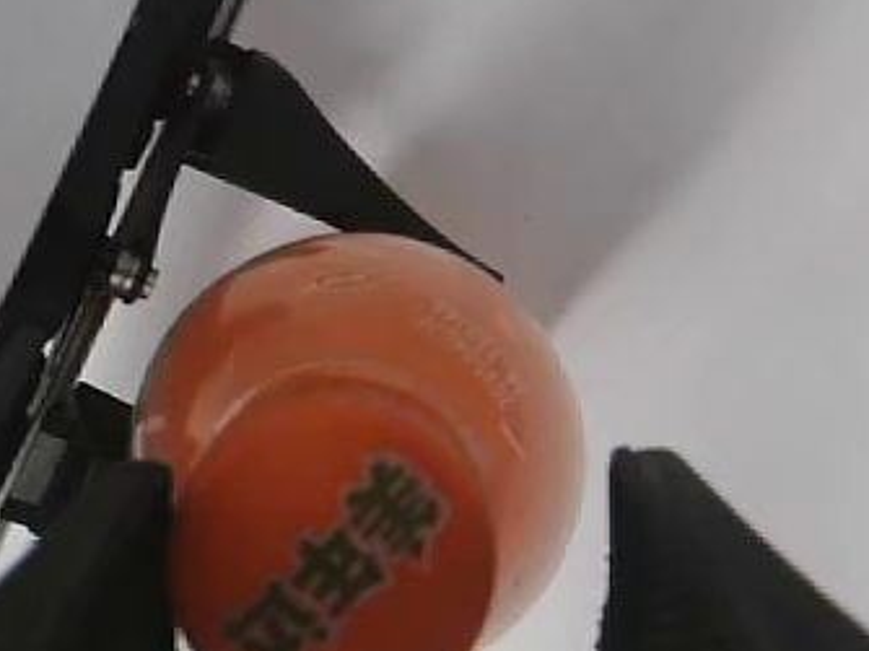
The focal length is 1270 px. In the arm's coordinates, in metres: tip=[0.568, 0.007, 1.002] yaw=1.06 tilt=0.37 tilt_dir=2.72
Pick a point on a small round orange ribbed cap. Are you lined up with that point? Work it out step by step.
Small round orange ribbed cap: at (354, 478)
Where the gripper would land: (393, 555)
Offset right in the image ~ -0.002 m
Offset up in the image ~ 0.010 m
Image right, in the arm's axes = (cos(yaw), sin(yaw)) = (cos(1.06), sin(1.06)) = (0.489, 0.872)
Image up, in the arm's axes = (-sin(yaw), cos(yaw)) = (-0.872, 0.489)
Move = offset right * image right + offset up * image up = -0.002 * (0.489, 0.872) + 0.010 * (-0.872, 0.489) = (-0.010, 0.003) m
New position = tip + move = (0.568, 0.007) + (-0.010, 0.003) = (0.558, 0.010) m
Length of the move = sqrt((-0.010)**2 + 0.003**2) = 0.010 m
Lined up (within 0.02 m)? 0.010 < 0.02, so yes
